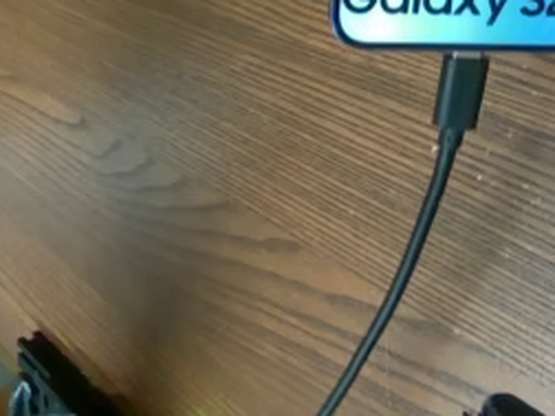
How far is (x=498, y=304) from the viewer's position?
0.28 m

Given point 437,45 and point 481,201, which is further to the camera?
point 481,201

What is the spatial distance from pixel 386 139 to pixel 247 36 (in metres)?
0.09

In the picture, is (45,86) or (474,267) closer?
(474,267)

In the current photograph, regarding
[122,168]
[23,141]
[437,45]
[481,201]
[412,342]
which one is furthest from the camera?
[23,141]

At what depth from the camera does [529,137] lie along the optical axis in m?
0.25

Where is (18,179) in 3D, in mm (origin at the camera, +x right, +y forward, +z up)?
(-197, 528, 22)

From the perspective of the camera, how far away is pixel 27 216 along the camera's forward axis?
53.4 cm

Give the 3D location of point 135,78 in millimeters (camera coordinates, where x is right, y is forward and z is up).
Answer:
(-81, 395, 74)

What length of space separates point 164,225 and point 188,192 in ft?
0.11

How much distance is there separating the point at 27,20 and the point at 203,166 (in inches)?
7.41

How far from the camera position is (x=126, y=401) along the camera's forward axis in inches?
19.49

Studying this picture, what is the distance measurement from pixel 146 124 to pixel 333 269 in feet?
0.47

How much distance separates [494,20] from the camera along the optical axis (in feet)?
0.62

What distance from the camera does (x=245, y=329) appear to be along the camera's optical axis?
1.260 ft

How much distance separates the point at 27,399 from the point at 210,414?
0.648 feet

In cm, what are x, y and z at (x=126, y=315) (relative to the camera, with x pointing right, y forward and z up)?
(-9.9, 46.6, -7.0)

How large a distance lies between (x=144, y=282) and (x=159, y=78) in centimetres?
13.3

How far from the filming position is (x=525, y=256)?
10.35 inches

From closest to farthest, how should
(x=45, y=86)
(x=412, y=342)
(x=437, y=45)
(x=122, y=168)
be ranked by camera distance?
1. (x=437, y=45)
2. (x=412, y=342)
3. (x=122, y=168)
4. (x=45, y=86)

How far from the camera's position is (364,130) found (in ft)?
0.97

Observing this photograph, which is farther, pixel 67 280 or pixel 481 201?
pixel 67 280

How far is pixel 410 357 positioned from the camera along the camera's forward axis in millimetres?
311
